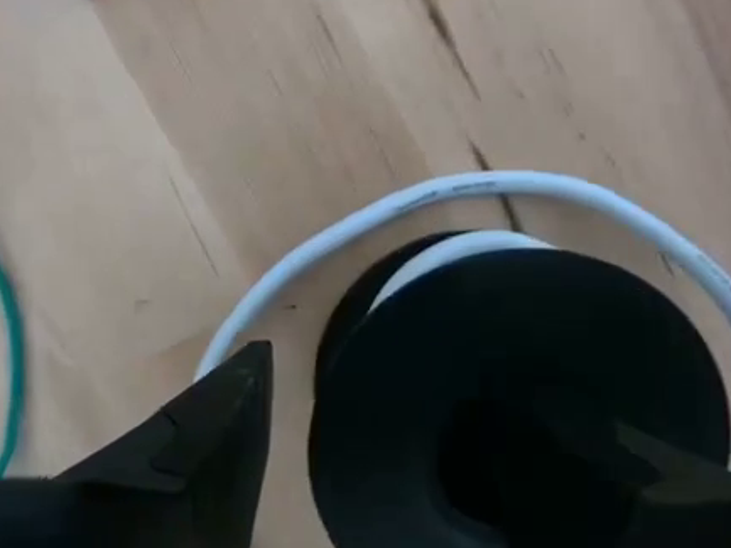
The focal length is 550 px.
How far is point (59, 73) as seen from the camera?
4.12 inches

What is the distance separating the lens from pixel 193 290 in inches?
4.47

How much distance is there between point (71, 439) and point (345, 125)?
0.092 m

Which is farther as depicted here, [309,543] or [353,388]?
[309,543]

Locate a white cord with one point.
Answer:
(588, 196)

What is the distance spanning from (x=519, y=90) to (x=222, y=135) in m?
0.060

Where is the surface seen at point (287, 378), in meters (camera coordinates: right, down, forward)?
(-0.017, 0.023, 0.118)

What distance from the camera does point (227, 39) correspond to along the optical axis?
0.347 ft

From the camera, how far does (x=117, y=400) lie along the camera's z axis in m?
0.116

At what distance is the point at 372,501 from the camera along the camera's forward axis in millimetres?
86

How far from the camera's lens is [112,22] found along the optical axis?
4.08 inches

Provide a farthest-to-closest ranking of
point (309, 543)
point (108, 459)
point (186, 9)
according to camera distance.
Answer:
point (309, 543)
point (186, 9)
point (108, 459)

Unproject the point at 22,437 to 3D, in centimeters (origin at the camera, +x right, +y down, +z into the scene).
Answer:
(-7.8, 3.7, 11.7)

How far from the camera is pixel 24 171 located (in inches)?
4.23

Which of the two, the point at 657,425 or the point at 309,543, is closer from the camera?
the point at 657,425

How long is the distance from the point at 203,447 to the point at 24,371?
7.6cm

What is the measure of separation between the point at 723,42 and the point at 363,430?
10.2cm

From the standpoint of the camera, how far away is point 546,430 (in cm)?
7.5
